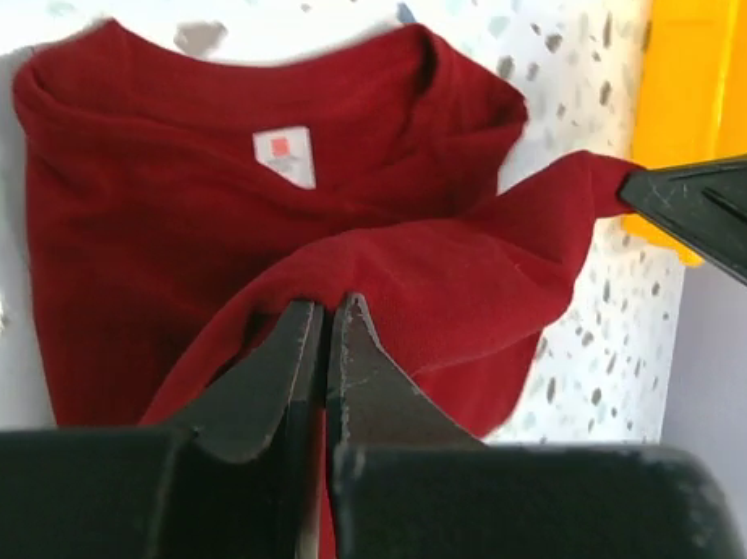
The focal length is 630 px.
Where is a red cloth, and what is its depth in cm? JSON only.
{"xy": [172, 243], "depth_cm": 21.9}
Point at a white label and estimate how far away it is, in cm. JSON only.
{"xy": [281, 149], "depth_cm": 25.1}
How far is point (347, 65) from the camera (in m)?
0.269
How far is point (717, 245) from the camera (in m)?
0.280
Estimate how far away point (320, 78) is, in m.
0.260
